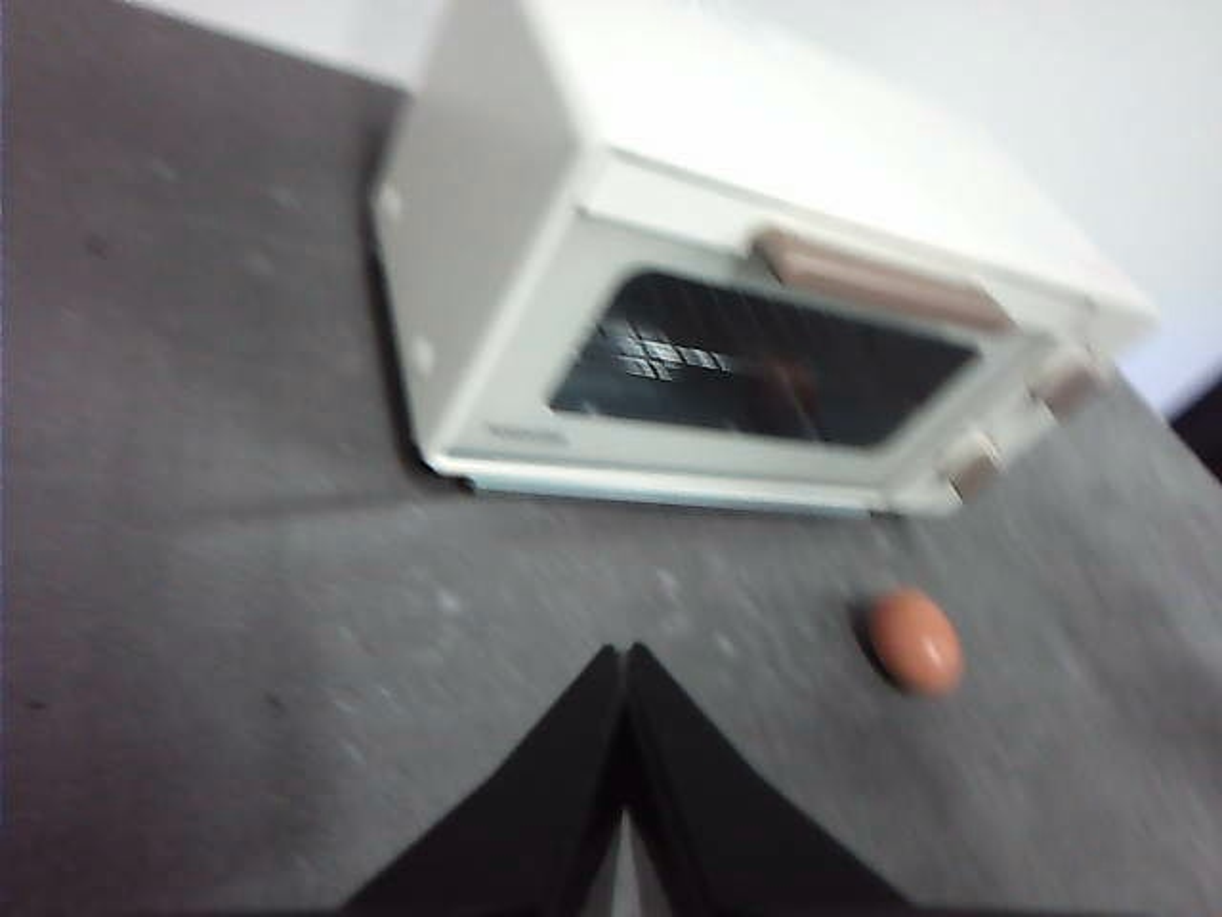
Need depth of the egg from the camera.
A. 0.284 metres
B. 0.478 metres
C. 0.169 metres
B

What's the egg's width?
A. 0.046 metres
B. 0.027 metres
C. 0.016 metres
A

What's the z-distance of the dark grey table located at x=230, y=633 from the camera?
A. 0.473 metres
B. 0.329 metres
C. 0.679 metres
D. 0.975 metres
B

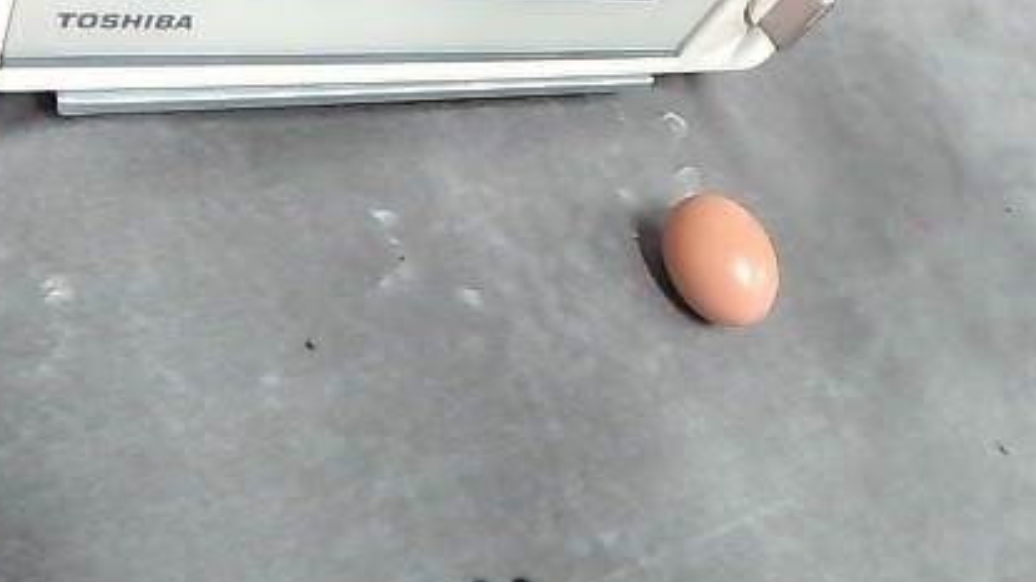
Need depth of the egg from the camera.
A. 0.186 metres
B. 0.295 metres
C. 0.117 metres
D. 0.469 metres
D

